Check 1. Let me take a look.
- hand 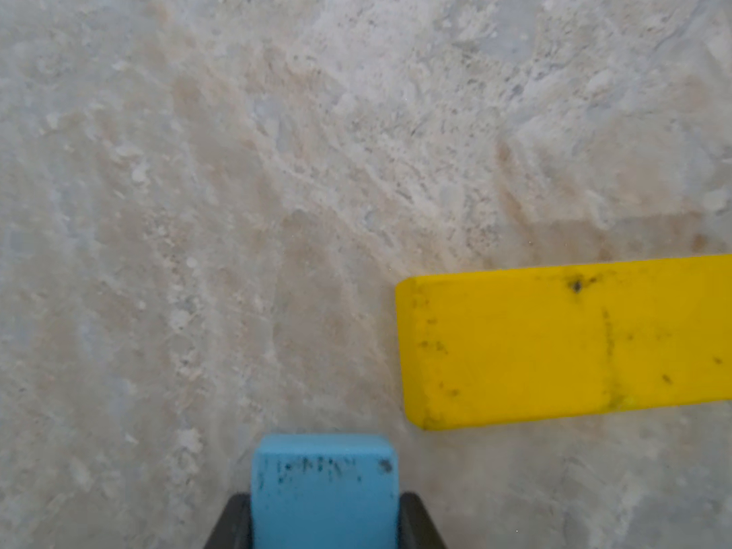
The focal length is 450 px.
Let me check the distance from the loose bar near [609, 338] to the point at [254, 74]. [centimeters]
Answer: approx. 10.0 centimetres
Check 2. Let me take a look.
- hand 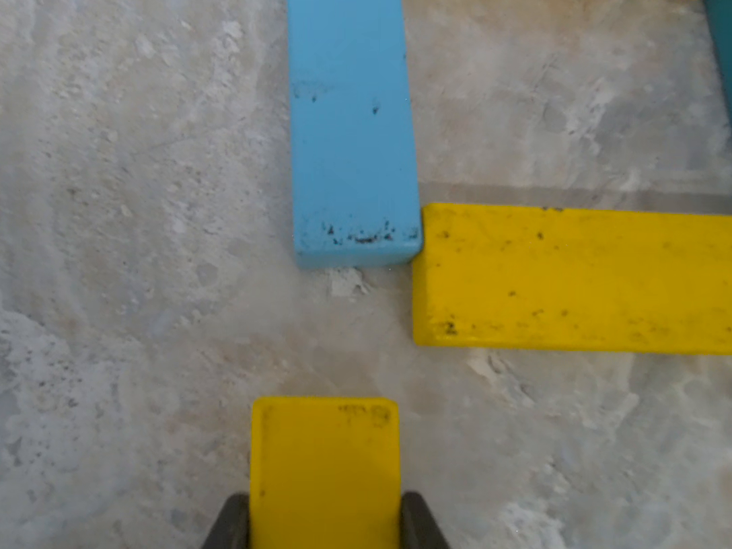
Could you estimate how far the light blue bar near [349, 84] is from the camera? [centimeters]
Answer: approx. 10.5 centimetres
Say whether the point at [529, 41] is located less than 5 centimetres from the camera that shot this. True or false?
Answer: false
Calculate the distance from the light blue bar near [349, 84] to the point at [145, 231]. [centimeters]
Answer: approx. 6.0 centimetres
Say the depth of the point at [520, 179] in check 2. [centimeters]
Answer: approx. 12.2 centimetres
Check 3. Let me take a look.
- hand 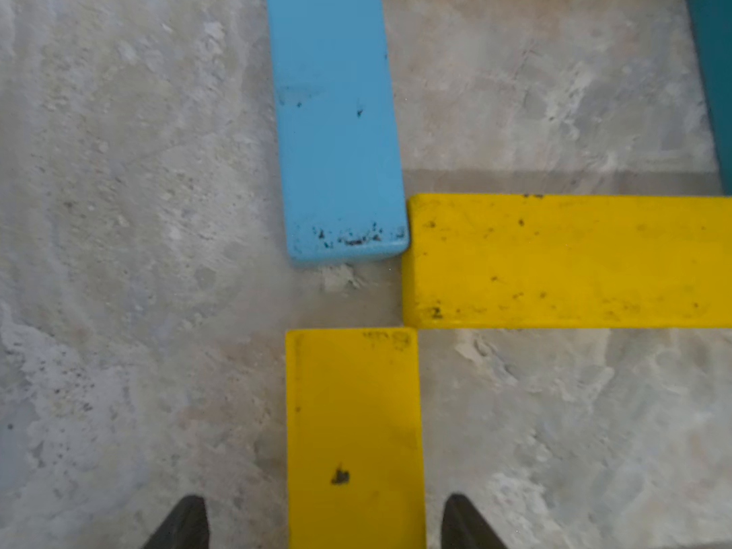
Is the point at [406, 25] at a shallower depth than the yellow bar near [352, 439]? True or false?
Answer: false
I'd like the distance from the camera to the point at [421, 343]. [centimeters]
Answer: approx. 11.9 centimetres
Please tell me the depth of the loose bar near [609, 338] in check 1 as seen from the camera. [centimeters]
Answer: approx. 10.2 centimetres
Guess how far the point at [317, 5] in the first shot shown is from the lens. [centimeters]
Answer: approx. 11.5 centimetres
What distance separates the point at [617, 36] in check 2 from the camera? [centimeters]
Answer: approx. 13.3 centimetres
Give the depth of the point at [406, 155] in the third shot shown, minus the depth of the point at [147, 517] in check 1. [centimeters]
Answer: 2.7 centimetres
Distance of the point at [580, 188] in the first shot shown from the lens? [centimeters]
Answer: approx. 12.2 centimetres
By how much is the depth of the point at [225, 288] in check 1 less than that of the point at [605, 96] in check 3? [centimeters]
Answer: 2.8 centimetres
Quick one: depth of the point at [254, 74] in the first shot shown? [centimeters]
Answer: approx. 11.1 centimetres
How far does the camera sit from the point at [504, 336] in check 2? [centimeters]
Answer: approx. 10.0 centimetres
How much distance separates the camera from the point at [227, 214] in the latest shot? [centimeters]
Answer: approx. 11.5 centimetres
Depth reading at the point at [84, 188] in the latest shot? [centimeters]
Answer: approx. 11.1 centimetres
